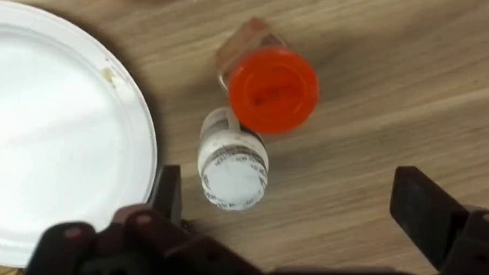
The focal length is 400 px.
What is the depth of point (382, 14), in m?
0.284
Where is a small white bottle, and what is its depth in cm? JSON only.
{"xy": [231, 156], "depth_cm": 22.9}
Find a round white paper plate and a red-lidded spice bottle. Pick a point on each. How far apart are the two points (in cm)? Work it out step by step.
Round white paper plate: at (10, 139), depth ~ 31.4 cm
Red-lidded spice bottle: at (268, 77), depth ~ 18.9 cm
Gap in the image plane ~ 19.0 cm
Depth gap = 31.4 - 18.9 = 12.5 cm
Straight-line distance = sqrt(gap in the image plane**2 + depth gap**2) = sqrt(19.0**2 + 12.5**2) = 22.7 cm
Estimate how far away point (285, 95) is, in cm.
19.3
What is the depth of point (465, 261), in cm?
9.0
